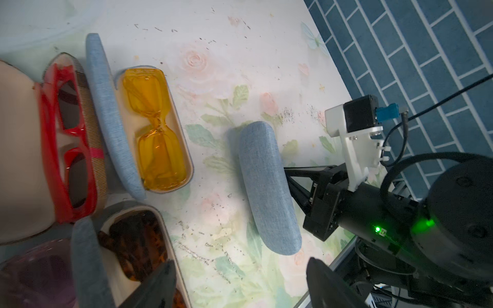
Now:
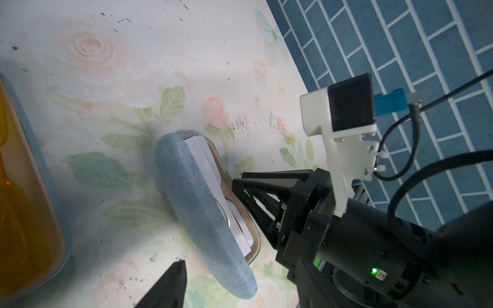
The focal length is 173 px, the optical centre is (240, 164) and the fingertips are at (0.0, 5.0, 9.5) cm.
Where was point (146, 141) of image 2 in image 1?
[225, 120]
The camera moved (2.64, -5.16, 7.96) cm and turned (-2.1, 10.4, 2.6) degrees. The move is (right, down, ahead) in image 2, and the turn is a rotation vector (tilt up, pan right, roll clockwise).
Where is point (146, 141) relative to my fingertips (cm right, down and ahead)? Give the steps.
In image 1: (225, 120)
Lens distortion: small
Corrected for the turn = (225, 120) rotated by (2.1, -10.4, -2.6) degrees = (190, 113)
Disparity in x = 190 - 146 = 44 px
Pixels from centre = 190 - 240 = -50 px
Depth = (focal length * move right - pixels from centre * move ahead) / disparity = (173 * 2.64 - (-50) * 7.96) / 44 = (456.72 - (-398)) / 44 = 854.72 / 44 = 19.4 cm
Right of the camera = (x - centre x) * depth / focal length = (146 - 240) * 19.4 / 173 = -10.5 cm
Down from the camera = (y - centre y) * depth / focal length = (141 - 164) * 19.4 / 173 = -2.6 cm
Offset = (right, down, depth) - fingertips = (-10.5, -2.6, 19.4) - (0.0, 5.0, 9.5) = (-10.5, -7.6, 9.9) cm
Between the fingers? no
